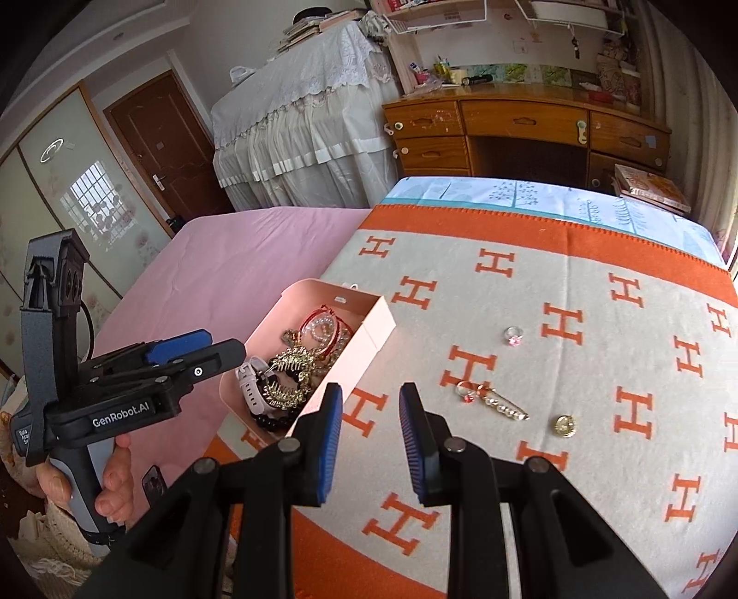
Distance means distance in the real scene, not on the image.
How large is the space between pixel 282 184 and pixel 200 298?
1.03 meters

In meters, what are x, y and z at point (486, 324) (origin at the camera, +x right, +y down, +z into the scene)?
(0.118, 0.007, 0.271)

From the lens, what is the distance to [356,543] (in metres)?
0.18

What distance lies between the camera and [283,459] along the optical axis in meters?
0.07

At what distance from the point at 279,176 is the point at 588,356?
1704 mm

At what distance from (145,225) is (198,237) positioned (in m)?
1.22

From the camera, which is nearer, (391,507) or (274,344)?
(391,507)

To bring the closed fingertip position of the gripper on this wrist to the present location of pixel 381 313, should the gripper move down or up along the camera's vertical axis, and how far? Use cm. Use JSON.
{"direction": "up", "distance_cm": 4.1}

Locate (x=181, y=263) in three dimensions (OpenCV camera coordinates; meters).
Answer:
(-0.884, -0.252, 1.090)

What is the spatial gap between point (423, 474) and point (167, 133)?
11.427ft

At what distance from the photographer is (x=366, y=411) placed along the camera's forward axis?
25.7 cm

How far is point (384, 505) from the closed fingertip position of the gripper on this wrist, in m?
0.14

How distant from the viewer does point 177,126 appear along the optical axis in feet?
6.48

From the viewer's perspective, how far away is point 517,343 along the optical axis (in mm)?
242

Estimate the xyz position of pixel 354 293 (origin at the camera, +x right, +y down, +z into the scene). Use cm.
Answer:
(-1.6, -2.5, 29.8)

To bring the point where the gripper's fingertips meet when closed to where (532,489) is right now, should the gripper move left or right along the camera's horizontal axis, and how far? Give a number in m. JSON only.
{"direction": "right", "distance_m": 0.042}

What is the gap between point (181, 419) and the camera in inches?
19.79

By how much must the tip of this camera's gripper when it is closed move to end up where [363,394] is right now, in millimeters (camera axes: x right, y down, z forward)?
(-8, 38, 140)

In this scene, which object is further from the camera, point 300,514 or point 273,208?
point 273,208

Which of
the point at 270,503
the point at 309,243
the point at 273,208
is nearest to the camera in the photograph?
the point at 270,503

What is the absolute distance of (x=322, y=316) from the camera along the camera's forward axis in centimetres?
32.9

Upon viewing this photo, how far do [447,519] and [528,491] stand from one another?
0.16 meters

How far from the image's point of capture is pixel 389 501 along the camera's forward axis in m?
0.20

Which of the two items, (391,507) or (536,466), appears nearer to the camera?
(536,466)

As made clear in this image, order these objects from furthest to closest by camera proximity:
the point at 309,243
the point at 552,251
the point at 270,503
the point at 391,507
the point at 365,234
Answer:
the point at 309,243 > the point at 365,234 > the point at 552,251 > the point at 391,507 > the point at 270,503

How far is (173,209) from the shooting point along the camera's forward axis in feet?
7.60

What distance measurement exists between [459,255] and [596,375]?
0.22 metres
